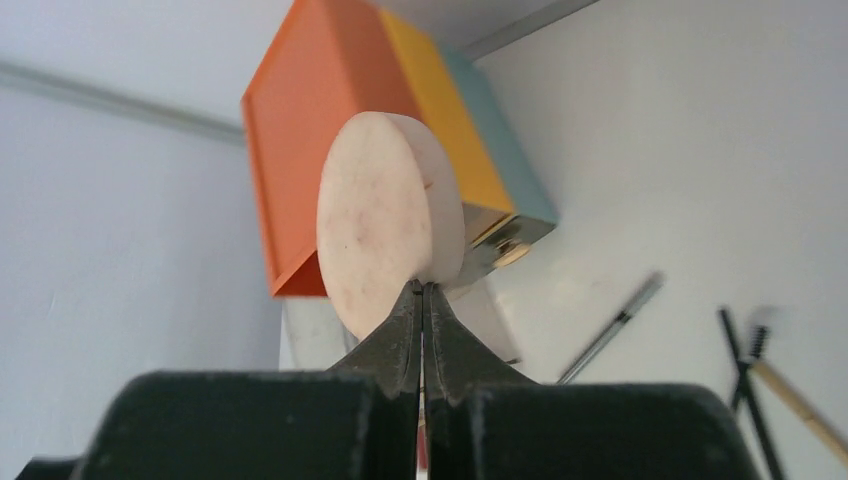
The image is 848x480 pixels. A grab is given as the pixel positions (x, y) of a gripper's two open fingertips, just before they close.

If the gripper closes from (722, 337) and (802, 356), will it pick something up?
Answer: Yes

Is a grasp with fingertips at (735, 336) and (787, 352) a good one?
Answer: Yes

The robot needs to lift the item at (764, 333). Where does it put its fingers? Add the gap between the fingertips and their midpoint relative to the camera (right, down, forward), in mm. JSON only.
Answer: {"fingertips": [[735, 332], [788, 351]], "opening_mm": 30, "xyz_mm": [228, 70, 292]}

